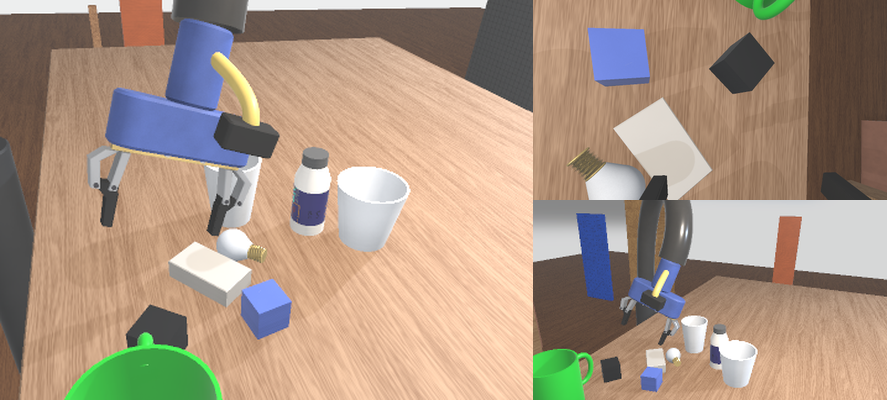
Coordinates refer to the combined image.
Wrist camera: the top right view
camera to the bulb near x=609, y=185 distance pls
(1) 100.7 cm (2) 49.1 cm (3) 11.7 cm (4) 23.9 cm
(3) 11.7 cm

How far is the cube near x=742, y=65 from me, looking through this camera?
(1) 7.6 cm (2) 15.2 cm (3) 30.3 cm
(2) 15.2 cm

I want to know how far the block near x=664, y=148 is from the camera.
(1) 9.6 cm (2) 14.0 cm (3) 20.4 cm (4) 29.8 cm
(2) 14.0 cm

If you measured from the camera, would the spot at pixel x=829, y=157 or the spot at pixel x=633, y=99 be closer?
(1) the spot at pixel x=829, y=157 (2) the spot at pixel x=633, y=99
(2) the spot at pixel x=633, y=99

How much distance lies between the block near x=664, y=148 and the cube near x=742, y=65, point to point?
(1) 9.4 cm (2) 25.3 cm (3) 15.4 cm (4) 5.8 cm
(1) 9.4 cm

which one closer to camera, the spot at pixel x=774, y=180 or the spot at pixel x=676, y=195?
(1) the spot at pixel x=676, y=195 (2) the spot at pixel x=774, y=180
(1) the spot at pixel x=676, y=195

